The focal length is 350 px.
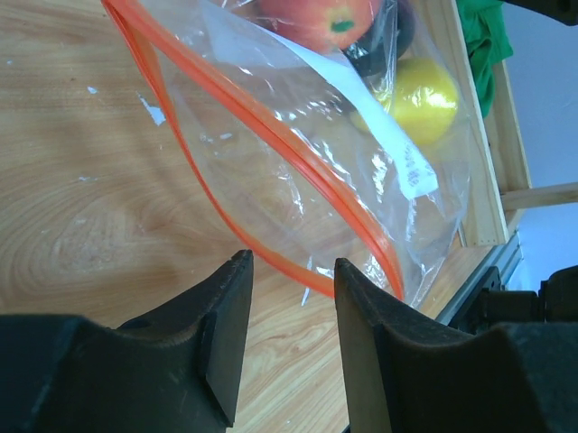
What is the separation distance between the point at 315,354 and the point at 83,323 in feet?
0.705

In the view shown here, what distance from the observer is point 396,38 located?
254mm

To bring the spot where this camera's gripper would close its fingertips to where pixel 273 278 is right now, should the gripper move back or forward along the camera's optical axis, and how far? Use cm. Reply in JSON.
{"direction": "forward", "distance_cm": 6.7}

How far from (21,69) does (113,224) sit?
2.69 inches

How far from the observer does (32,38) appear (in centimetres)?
13.9

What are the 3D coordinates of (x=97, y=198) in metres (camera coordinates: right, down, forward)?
(-0.084, -0.009, 0.149)

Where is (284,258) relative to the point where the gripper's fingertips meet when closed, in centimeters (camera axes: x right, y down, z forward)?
(-0.6, 0.6, 7.1)

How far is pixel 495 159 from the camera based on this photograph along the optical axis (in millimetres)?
590

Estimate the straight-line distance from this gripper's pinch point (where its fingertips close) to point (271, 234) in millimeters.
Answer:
70

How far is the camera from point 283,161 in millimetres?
231

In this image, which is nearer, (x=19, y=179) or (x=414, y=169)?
(x=19, y=179)

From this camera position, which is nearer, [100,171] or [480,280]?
[100,171]

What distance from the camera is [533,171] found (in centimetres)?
65.1

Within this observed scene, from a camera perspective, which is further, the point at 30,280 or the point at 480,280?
the point at 480,280

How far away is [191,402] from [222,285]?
4.1 cm

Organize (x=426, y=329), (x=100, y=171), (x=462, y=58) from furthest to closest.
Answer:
(x=462, y=58) → (x=100, y=171) → (x=426, y=329)

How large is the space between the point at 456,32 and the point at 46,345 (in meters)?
0.459

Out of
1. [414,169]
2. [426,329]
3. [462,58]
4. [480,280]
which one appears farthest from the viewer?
[480,280]

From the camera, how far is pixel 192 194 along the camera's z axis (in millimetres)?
182

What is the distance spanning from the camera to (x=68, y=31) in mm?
148

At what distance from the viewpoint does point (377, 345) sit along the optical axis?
7.1cm

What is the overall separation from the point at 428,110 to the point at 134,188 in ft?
0.751

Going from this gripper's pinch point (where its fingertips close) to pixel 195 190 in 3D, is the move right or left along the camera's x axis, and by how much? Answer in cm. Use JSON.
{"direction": "left", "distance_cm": 5.1}

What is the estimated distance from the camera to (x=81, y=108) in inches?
5.85

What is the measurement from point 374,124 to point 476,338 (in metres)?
0.126

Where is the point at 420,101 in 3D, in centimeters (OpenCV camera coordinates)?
(9.9, -9.3, 27.7)

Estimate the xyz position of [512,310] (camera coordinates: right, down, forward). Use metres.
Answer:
(0.266, 0.111, 0.425)
